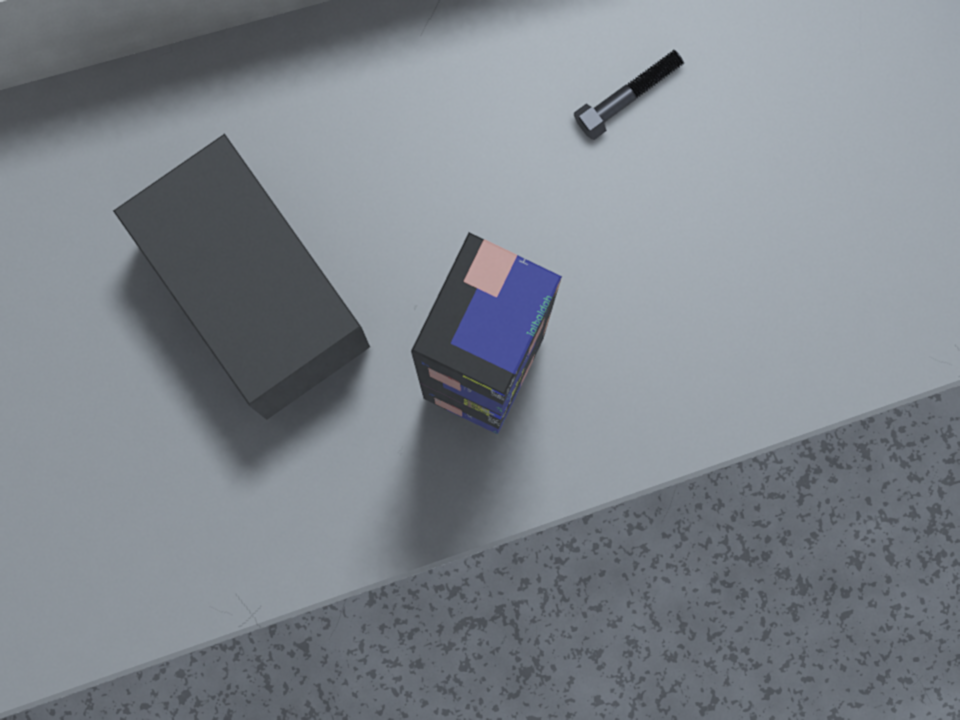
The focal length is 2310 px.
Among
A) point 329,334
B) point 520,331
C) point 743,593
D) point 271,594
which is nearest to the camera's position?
point 520,331

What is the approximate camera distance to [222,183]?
34.52 inches

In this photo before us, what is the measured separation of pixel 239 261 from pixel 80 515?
0.462ft

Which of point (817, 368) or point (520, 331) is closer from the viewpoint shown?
point (520, 331)

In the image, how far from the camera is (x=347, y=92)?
37.71 inches

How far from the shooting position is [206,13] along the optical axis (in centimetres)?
92.9

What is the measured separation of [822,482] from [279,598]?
3.090 ft

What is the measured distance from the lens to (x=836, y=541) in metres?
1.808

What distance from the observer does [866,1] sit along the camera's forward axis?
962mm

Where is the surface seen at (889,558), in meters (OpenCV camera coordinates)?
(0.321, 0.155, 1.807)

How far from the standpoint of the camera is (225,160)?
0.878 meters

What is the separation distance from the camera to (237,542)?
37.01 inches

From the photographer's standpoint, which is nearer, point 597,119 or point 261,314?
point 261,314

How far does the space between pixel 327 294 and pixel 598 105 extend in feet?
0.503

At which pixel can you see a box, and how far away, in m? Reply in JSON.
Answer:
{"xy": [484, 332], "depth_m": 0.749}

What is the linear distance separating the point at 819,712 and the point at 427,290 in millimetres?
942

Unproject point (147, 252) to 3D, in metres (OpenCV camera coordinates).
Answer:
(-0.126, -0.041, 0.874)

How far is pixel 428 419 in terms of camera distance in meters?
0.945
